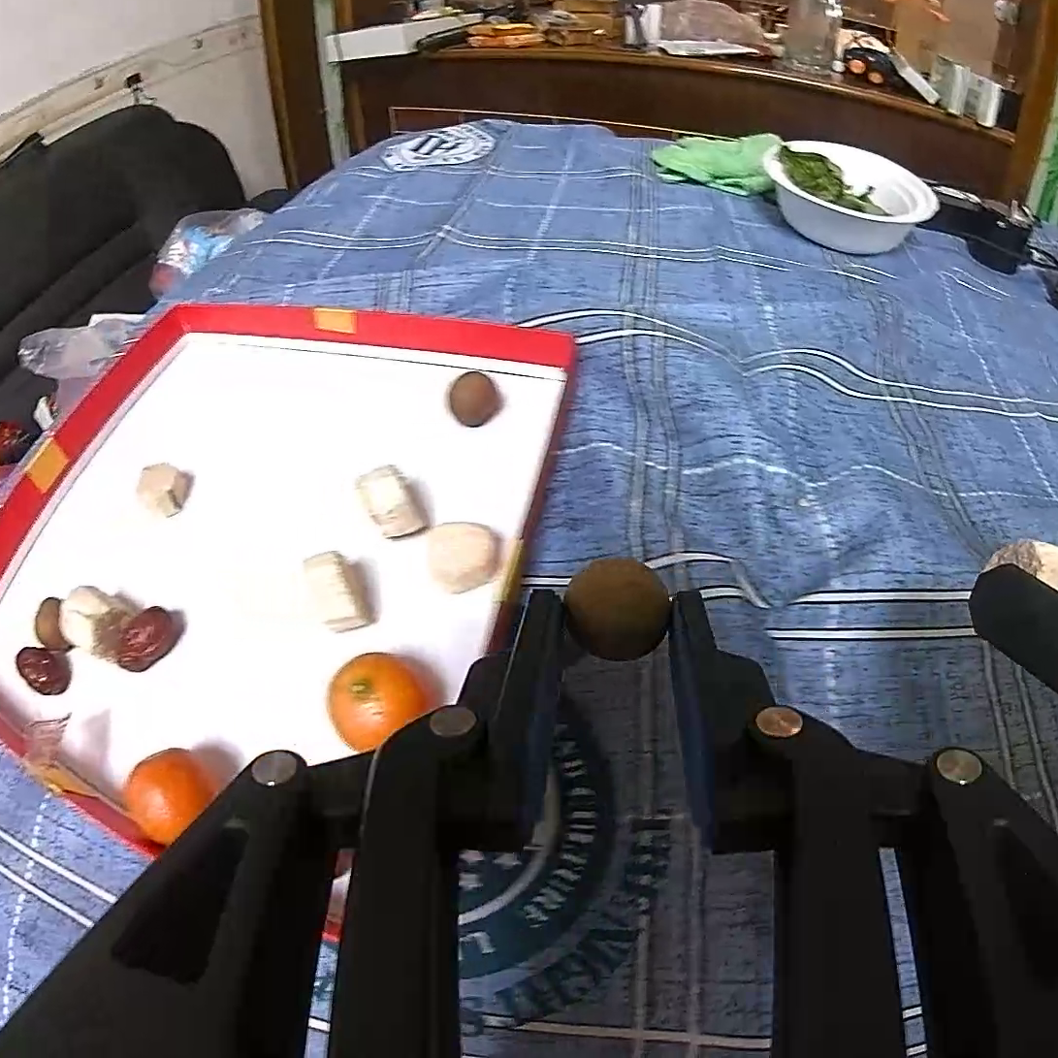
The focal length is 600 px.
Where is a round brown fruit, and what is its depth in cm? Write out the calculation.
Position in the image: (618, 608)
Opposite edges: (616, 558), (616, 661)
Size in the image = 661 - 558 = 103 px
Physical size: about 2.1 cm
Depth = focal length * physical size / size in the image = 600 * 2.1 / 103 = 12.2 cm
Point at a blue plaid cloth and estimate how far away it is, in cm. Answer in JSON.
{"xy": [865, 400], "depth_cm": 27.9}
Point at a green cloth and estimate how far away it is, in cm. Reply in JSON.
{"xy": [715, 162], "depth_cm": 50.1}
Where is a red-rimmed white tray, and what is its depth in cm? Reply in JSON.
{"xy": [370, 329], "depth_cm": 27.4}
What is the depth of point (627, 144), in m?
0.554
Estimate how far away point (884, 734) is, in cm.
16.3
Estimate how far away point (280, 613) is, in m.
0.180
